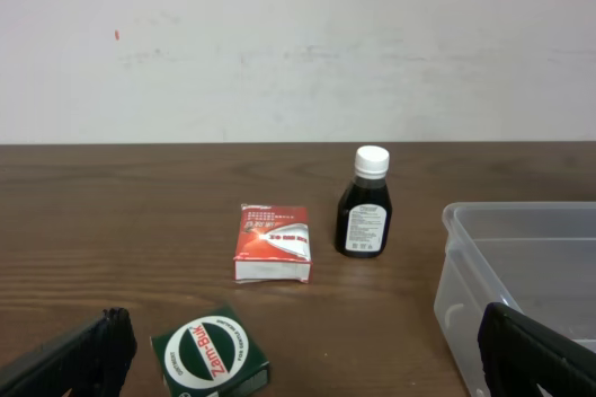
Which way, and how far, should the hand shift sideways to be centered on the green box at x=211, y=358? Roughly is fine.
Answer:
0.06 metres to the left.
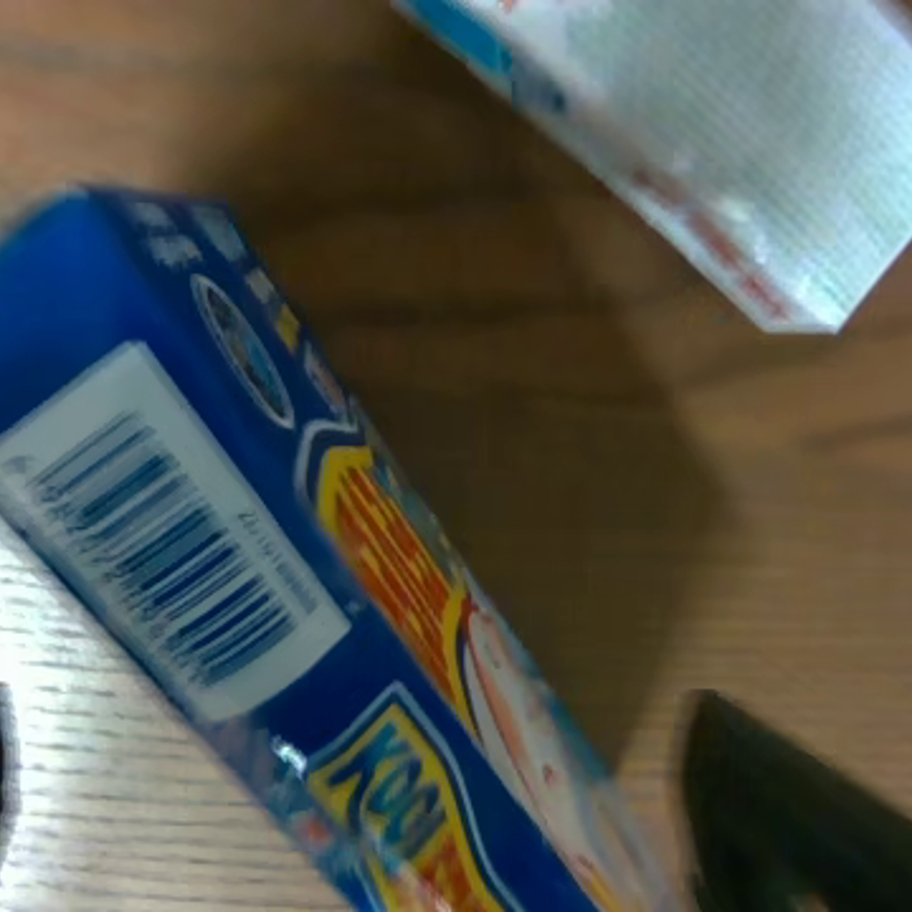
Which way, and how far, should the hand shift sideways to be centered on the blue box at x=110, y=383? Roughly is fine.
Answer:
0.02 metres to the left.
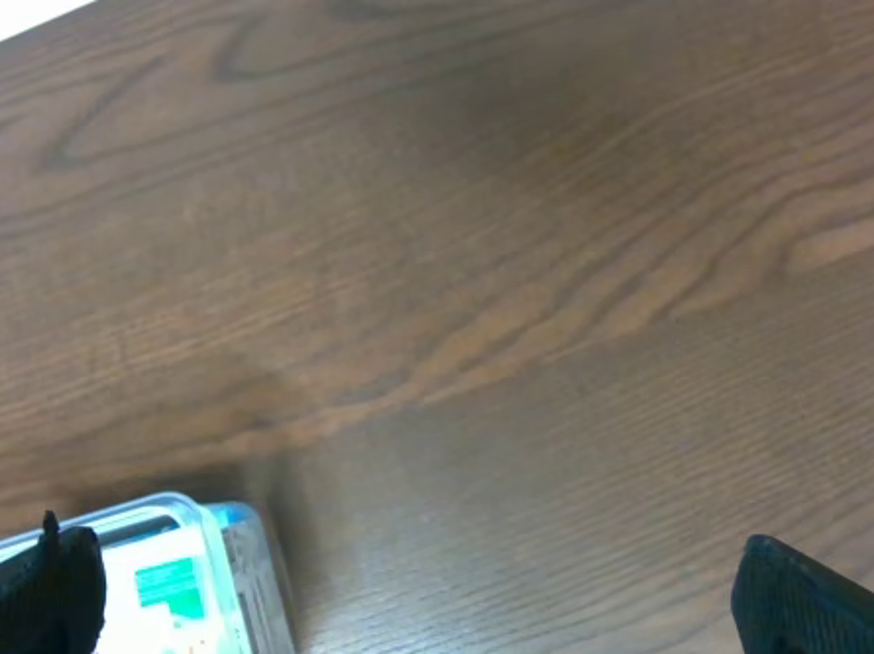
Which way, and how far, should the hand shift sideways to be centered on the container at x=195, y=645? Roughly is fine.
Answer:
0.12 metres to the left.
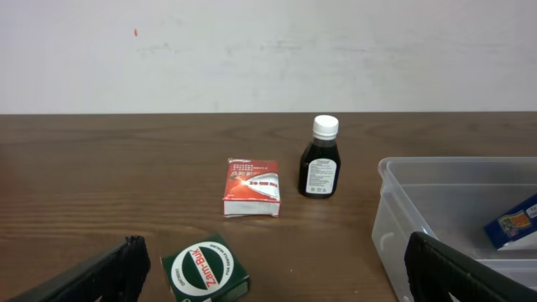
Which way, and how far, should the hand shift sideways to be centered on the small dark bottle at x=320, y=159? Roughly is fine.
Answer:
0.06 metres to the right.
